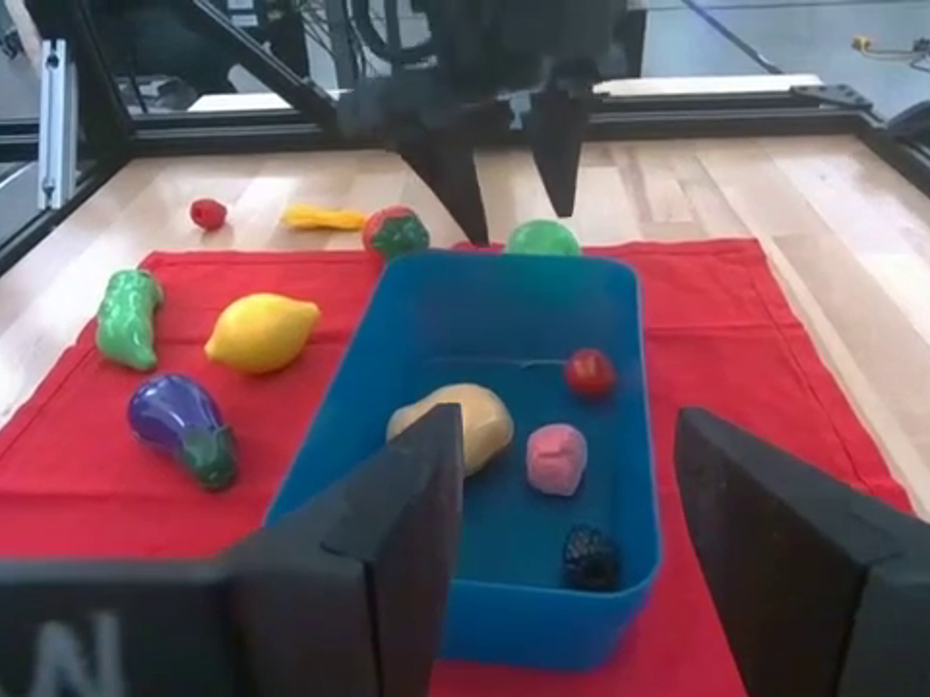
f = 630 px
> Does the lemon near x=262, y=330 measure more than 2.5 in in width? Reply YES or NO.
NO.
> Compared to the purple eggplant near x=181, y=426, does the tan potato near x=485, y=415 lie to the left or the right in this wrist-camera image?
Right.
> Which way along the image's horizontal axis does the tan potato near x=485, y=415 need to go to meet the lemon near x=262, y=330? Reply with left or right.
Left.
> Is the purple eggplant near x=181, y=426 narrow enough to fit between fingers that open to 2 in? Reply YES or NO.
YES.
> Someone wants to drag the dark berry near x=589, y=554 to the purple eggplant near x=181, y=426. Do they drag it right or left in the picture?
Left.
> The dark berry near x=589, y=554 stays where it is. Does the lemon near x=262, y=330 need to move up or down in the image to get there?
Down.
